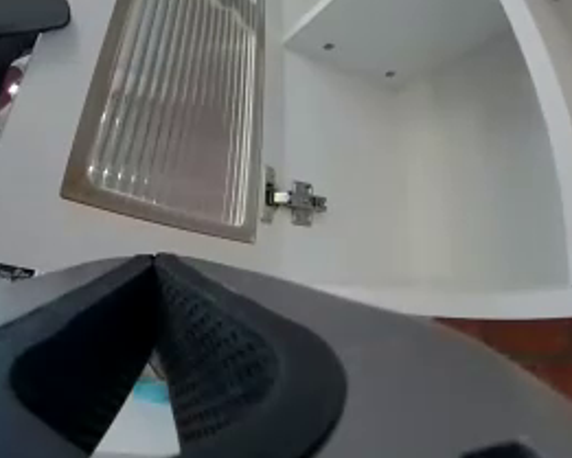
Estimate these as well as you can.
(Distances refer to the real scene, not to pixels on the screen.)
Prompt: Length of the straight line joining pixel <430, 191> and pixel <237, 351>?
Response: Approximately 18.9 in.

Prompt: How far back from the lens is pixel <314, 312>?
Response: Approximately 3.7 in.

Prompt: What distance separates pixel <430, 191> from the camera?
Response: Approximately 20.0 in.

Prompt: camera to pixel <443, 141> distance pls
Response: Approximately 19.3 in.

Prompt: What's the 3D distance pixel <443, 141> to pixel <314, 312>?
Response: Approximately 18.7 in.

